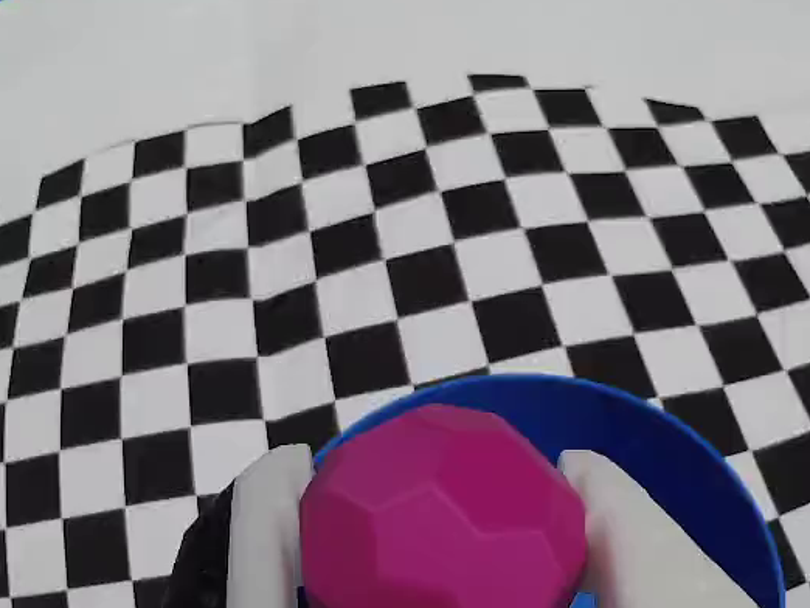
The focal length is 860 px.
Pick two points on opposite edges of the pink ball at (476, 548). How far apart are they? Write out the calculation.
Real size ≈ 3.5 cm
Edges: (302, 512), (581, 571)
Size in the image = √((581 - 302)² + (571 - 512)²) = 285 px
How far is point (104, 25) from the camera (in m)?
0.32
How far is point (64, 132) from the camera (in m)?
0.28
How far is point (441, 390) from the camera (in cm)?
17.1
